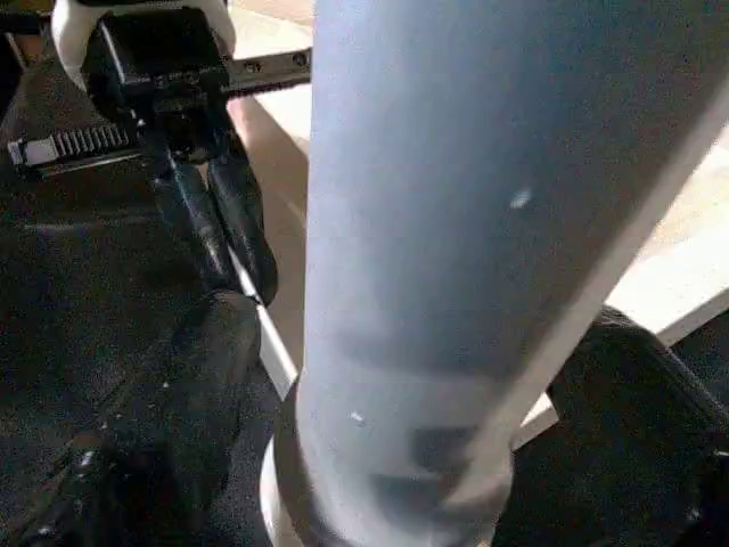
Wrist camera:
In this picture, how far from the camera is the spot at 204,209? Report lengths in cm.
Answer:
13.9
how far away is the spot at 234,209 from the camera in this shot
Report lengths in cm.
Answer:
14.1
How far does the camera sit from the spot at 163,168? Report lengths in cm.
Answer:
14.1
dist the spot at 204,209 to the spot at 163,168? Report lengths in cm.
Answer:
2.0
